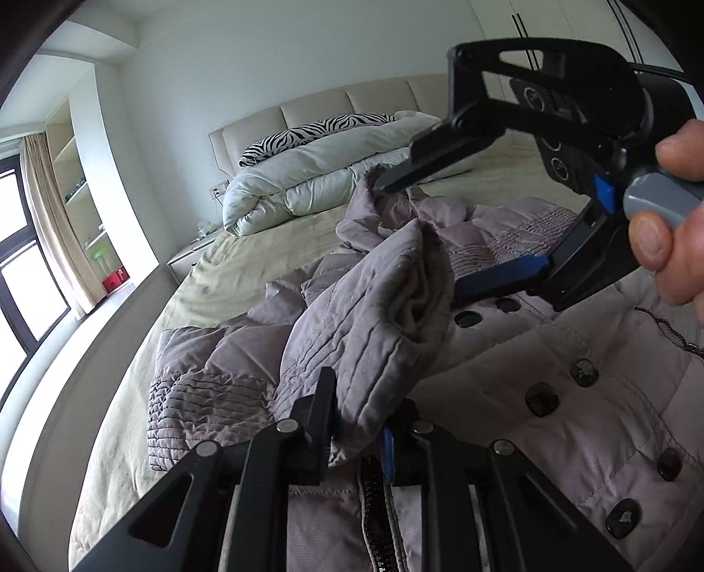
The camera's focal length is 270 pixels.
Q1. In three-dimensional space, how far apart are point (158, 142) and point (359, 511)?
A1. ~7.5 feet.

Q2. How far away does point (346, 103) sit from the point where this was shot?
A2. ~4.5 feet.

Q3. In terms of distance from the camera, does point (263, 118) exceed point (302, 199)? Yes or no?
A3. Yes.

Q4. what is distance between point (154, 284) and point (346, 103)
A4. ~5.4 feet.

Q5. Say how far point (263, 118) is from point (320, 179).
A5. ~3.5 feet.

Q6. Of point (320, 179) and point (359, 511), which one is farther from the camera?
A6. Point (320, 179).

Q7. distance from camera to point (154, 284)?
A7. ~4.3 feet.

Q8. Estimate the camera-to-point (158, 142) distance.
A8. ~4.4 feet.

